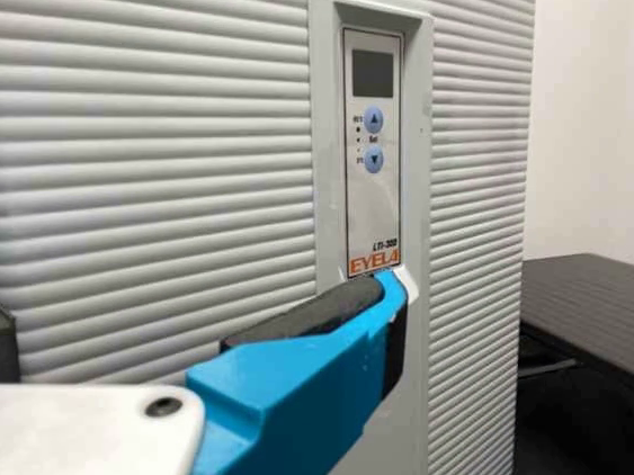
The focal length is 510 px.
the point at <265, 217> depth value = 20.1 cm
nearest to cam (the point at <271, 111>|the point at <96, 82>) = the point at <96, 82>
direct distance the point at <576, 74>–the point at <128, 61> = 64.4 cm
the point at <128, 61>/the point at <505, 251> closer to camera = the point at <128, 61>
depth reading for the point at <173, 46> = 16.9 cm
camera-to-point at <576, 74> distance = 64.9 cm
